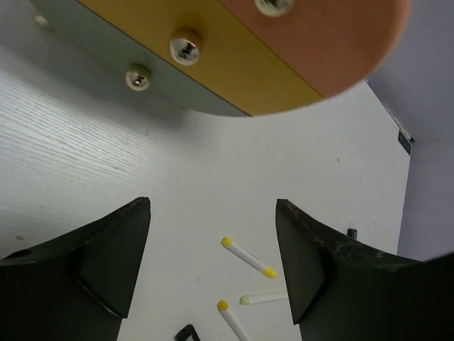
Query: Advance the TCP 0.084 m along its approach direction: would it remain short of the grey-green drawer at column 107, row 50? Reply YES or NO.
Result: YES
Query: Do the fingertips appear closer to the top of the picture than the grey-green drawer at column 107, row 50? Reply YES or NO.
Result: NO.
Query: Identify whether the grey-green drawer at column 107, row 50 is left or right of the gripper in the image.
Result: Left, judging by the image.
